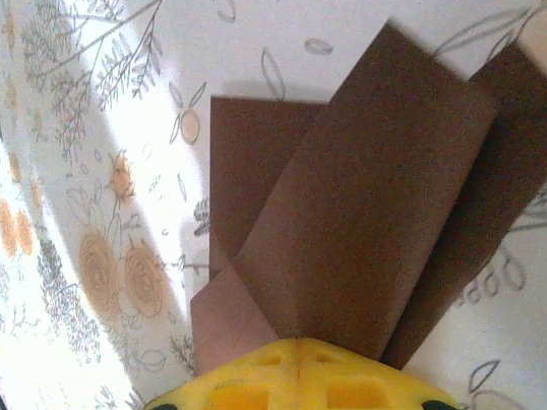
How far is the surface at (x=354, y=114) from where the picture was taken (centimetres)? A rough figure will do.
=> Roughly 8 cm.
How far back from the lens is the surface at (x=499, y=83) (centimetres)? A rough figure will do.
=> Roughly 6 cm.
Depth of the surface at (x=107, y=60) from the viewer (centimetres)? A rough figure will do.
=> Roughly 15 cm.
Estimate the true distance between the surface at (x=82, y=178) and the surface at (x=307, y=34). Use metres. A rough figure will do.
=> Roughly 0.13 m.
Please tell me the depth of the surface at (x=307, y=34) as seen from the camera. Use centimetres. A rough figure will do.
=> Roughly 8 cm.
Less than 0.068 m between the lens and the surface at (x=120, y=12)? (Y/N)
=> N.
